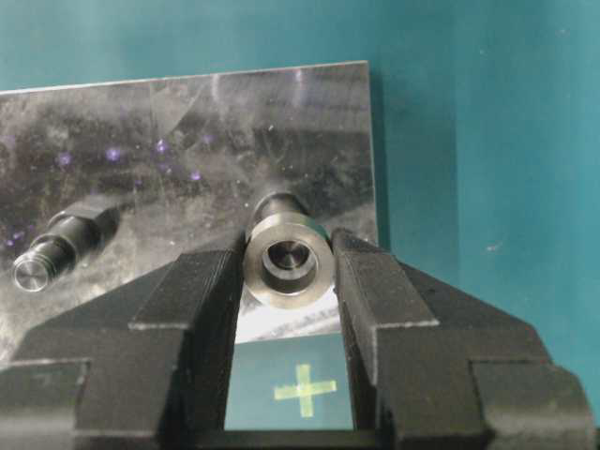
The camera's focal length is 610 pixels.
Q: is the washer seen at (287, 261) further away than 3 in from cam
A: yep
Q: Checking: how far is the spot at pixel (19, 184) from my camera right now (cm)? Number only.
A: 21.0
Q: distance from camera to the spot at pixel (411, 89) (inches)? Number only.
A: 9.3
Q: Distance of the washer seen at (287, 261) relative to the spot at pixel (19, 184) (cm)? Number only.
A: 10.7
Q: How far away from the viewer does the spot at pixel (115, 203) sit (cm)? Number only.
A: 21.4
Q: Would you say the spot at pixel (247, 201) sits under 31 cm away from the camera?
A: yep
